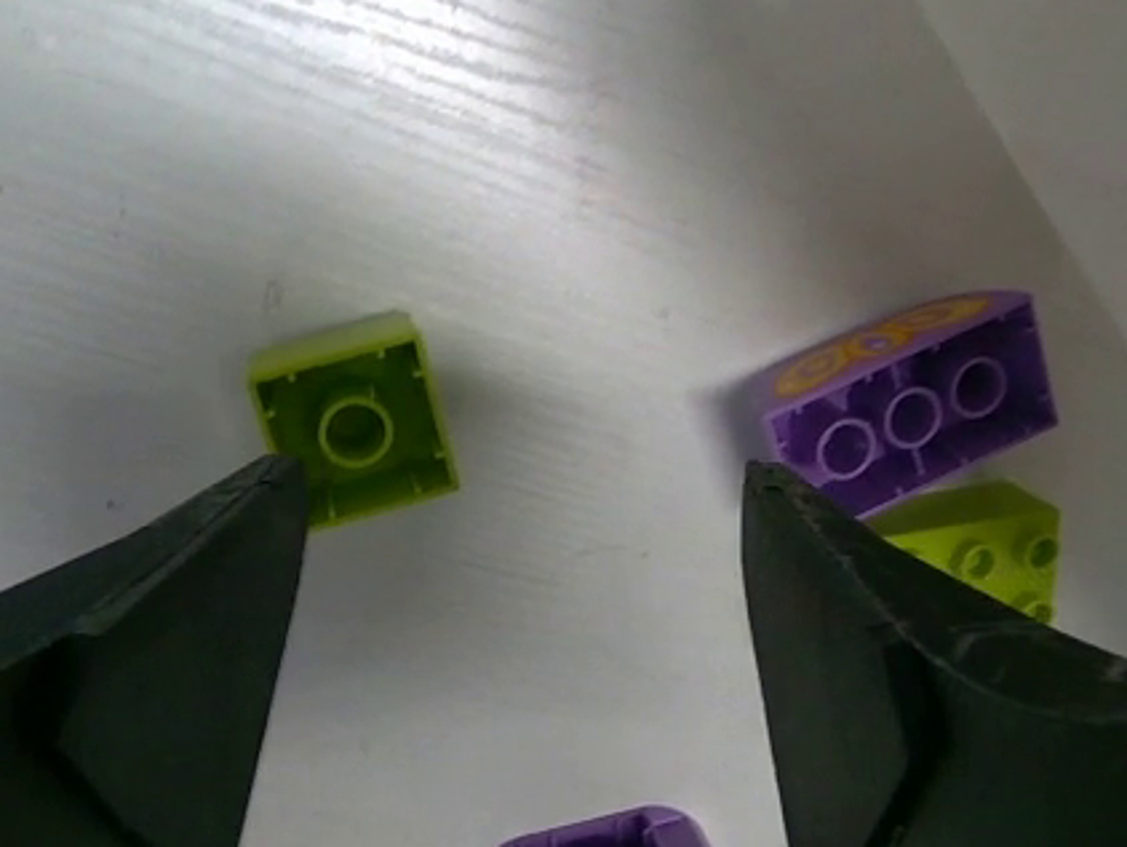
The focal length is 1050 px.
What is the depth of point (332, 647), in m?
0.221
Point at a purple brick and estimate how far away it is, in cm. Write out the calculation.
Location: (912, 396)
Edges: (778, 456), (1039, 347)
Size in the image = sqrt((1039 - 778)**2 + (456 - 347)**2) = 283 px
Physical size ~ 6.1 cm
Distance = focal length * physical size / size in the image = 1050 * 6.1 / 283 = 22.6 cm
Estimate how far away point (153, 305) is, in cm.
19.6
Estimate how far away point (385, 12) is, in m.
0.193
